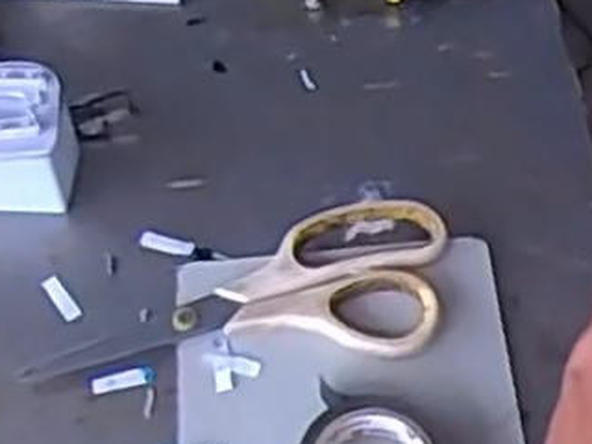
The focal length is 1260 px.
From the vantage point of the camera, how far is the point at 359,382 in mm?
524

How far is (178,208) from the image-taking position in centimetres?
59.5

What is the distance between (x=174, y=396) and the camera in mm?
535

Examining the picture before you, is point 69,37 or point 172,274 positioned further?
point 69,37

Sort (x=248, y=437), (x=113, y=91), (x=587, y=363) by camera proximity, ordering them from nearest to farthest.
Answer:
(x=587, y=363)
(x=248, y=437)
(x=113, y=91)

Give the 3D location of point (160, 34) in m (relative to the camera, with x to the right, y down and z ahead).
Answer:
(-0.072, -0.099, 0.662)

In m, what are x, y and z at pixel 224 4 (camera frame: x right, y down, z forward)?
(-0.038, -0.115, 0.661)

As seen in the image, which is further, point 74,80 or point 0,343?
point 74,80

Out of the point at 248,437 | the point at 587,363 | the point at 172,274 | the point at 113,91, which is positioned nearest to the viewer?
the point at 587,363

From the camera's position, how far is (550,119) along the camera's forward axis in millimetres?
611

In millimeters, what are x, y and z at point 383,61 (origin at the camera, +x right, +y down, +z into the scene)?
(45, -82, 643)

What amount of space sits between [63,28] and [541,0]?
0.844ft

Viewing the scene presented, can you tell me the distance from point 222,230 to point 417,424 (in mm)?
140

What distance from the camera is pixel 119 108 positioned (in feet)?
2.079

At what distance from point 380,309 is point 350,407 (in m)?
0.058

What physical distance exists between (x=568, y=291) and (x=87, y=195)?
230 mm

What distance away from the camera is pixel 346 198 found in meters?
0.588

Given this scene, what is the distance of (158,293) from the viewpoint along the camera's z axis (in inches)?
22.39

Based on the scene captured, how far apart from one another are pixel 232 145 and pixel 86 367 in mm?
134

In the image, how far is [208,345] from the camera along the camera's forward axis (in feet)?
1.781

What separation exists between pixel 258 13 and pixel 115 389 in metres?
0.222

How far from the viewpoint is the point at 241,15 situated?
2.161 ft

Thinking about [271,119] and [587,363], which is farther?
[271,119]
